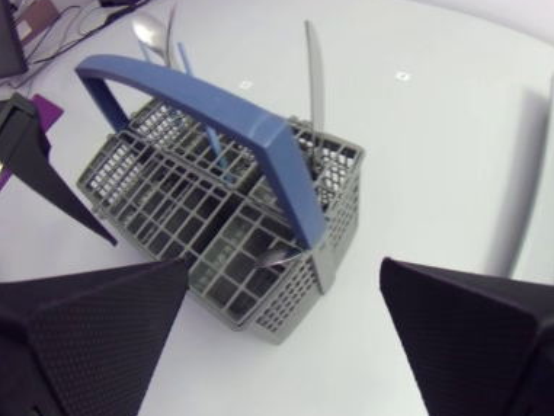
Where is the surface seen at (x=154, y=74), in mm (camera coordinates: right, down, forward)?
(-64, -67, 152)

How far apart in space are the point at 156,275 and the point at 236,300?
114 millimetres

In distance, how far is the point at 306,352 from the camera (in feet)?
0.901

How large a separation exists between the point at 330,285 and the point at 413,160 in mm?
174

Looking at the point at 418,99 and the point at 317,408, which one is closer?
the point at 317,408

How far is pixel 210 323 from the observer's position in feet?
1.003

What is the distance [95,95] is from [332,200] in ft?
0.709

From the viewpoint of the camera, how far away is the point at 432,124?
14.52 inches

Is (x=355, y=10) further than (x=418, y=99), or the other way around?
(x=355, y=10)

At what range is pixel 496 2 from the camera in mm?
430

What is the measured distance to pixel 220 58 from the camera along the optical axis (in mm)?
531

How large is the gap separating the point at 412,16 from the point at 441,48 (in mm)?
115

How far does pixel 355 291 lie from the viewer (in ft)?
0.963

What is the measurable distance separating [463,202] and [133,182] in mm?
321

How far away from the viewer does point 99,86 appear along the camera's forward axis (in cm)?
24.0

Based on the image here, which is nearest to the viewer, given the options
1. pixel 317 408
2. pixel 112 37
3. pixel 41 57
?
pixel 317 408

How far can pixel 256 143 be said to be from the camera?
12.7cm

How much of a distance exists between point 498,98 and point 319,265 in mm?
369

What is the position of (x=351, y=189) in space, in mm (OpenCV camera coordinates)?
(51, -12, 226)

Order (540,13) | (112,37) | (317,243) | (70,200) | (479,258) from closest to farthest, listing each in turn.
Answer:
(70,200) → (317,243) → (479,258) → (540,13) → (112,37)

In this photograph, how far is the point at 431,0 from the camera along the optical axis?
520 mm

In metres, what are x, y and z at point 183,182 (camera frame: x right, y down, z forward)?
(-0.070, -0.019, 0.243)

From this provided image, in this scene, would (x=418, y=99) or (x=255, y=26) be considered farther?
(x=255, y=26)
